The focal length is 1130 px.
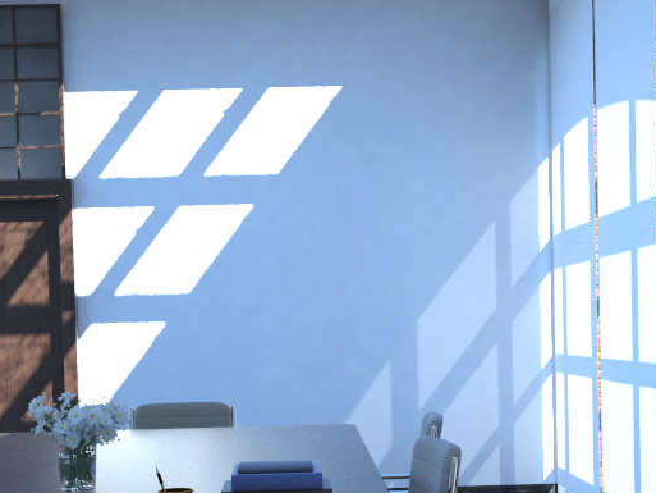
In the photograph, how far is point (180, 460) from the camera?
4201mm

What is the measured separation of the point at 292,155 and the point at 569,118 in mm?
2022

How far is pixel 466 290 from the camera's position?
8455mm

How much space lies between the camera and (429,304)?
8440 mm

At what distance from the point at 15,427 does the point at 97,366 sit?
2.53 feet

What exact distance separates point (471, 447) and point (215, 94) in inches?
127

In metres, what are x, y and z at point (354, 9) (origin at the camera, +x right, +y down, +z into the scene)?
(0.20, -1.73, 8.59)

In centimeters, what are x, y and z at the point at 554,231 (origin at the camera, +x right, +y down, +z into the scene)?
(166, -11, 836)

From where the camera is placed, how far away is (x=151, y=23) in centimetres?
856

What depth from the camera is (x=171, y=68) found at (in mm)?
8537

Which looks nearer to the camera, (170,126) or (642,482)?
(642,482)

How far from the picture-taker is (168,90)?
8524 millimetres

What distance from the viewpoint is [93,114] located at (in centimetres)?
850

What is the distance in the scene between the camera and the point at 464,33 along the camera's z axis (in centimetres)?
859

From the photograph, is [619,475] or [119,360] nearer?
[619,475]

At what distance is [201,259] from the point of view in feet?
27.7

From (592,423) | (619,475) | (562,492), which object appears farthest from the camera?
(562,492)

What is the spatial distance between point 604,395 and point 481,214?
2006mm

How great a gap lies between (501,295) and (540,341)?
45cm

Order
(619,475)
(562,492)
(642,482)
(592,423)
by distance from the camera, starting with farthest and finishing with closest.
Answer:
(562,492) > (592,423) > (619,475) > (642,482)

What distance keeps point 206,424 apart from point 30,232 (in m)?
3.21

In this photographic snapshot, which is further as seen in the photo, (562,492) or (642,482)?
(562,492)

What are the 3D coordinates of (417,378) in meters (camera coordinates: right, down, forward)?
(0.67, 0.98, 8.40)
